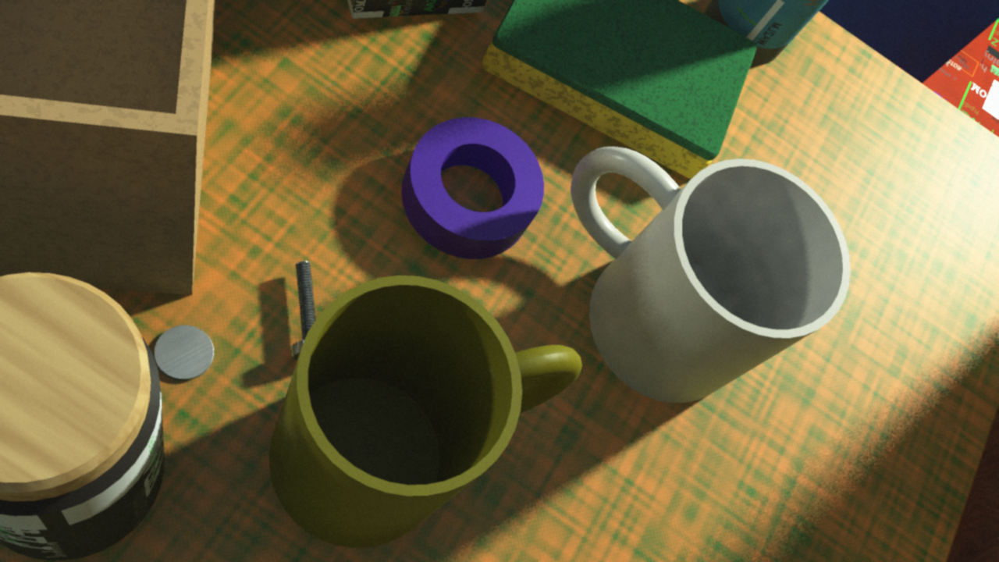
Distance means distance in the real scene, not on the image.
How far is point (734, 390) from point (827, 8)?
25.76 inches

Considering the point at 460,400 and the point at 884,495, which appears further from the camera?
the point at 884,495

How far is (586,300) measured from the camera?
0.431m

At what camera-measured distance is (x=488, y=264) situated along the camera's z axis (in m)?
0.425

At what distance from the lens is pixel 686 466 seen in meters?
0.415

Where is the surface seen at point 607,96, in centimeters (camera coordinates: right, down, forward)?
(4.8, -8.1, 44.5)

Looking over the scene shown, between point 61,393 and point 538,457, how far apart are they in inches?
7.74

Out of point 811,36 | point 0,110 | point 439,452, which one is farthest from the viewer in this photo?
point 811,36

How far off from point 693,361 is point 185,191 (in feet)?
0.631

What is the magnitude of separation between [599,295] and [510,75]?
4.37 inches

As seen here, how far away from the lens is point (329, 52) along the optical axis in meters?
0.442

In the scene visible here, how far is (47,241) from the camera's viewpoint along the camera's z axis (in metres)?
0.336

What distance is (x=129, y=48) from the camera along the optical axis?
0.413 m

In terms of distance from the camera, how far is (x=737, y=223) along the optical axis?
0.414m

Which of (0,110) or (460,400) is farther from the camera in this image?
(460,400)

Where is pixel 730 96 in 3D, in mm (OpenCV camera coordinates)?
(106, -85, 465)

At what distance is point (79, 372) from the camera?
255mm

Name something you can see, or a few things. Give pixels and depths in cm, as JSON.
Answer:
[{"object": "coin", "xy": [183, 353], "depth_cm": 37.3}]
